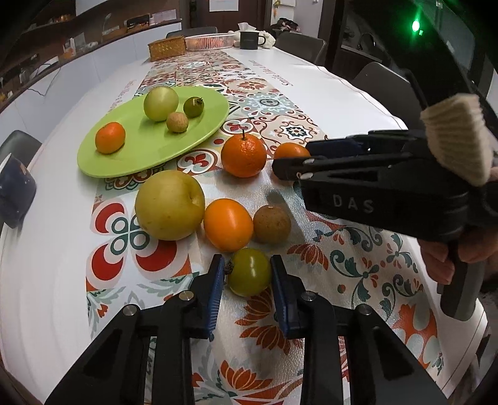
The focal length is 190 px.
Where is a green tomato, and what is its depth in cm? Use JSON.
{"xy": [249, 272], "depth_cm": 10.6}
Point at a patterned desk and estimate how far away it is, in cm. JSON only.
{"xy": [322, 85], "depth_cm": 36.4}
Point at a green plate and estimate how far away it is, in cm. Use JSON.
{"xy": [124, 162], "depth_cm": 16.6}
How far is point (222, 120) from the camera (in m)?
0.196
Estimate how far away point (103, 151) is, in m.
0.176
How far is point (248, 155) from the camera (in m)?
0.153
